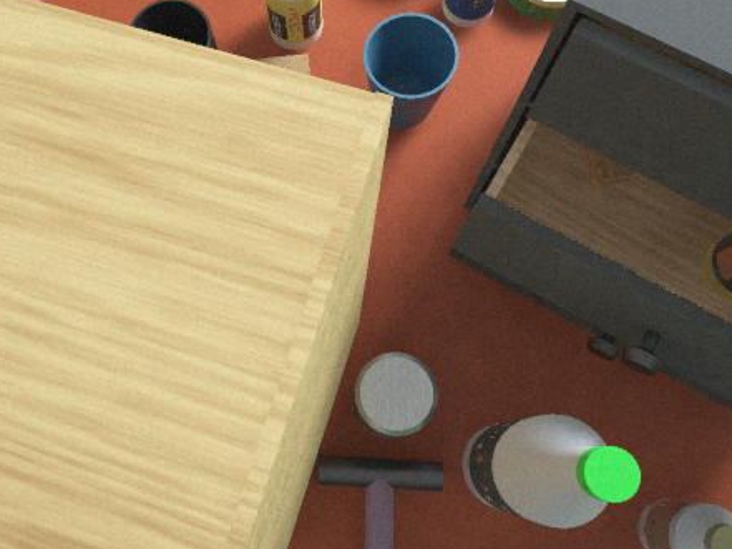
please estimate depth for the spot at 452,543
Round it. Approx. 29 inches.
please estimate depth for the spot at 143,364
Round it. Approx. 10 inches.
please estimate depth for the spot at 460,257
Round it. Approx. 31 inches.
